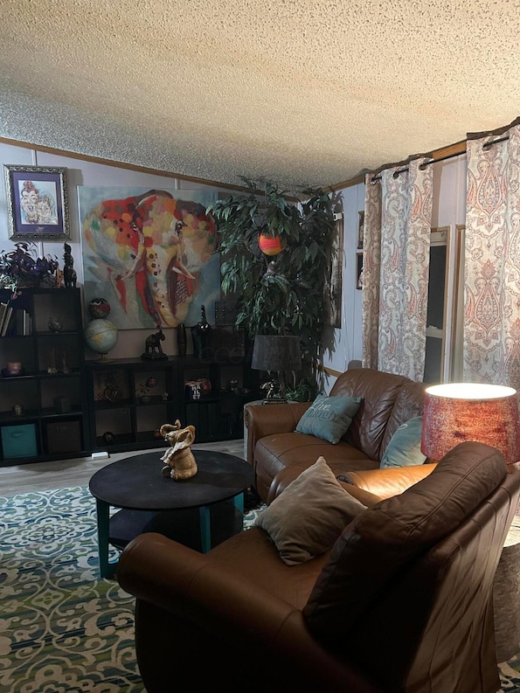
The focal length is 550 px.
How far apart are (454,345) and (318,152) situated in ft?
5.14

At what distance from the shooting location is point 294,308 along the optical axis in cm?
471

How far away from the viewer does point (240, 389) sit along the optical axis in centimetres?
535

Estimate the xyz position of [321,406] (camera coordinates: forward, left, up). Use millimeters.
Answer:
(3738, -413, -408)

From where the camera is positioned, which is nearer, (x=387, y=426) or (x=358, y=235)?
(x=387, y=426)

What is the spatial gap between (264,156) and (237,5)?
2.15 meters

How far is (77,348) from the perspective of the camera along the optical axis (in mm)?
4795

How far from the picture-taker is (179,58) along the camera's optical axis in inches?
99.5

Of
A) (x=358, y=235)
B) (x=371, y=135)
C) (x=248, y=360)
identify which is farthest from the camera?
(x=248, y=360)

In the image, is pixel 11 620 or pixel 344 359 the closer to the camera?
pixel 11 620

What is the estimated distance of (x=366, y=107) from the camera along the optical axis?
278cm

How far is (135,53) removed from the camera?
2572mm

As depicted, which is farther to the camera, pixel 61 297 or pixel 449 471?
pixel 61 297

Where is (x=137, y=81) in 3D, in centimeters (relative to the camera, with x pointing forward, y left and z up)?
(294, 65, 140)

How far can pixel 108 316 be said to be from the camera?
16.6 feet

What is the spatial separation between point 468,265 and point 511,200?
0.38 m

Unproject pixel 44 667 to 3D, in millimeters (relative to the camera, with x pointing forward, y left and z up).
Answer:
(2181, 860, -1278)

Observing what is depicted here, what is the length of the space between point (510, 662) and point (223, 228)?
12.3 ft

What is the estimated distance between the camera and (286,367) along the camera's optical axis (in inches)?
163

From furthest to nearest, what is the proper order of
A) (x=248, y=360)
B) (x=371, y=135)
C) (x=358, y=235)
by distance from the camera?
(x=248, y=360) → (x=358, y=235) → (x=371, y=135)

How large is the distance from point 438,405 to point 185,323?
11.2 ft

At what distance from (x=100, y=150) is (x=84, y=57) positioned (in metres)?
2.02

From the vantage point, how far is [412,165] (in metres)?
3.42
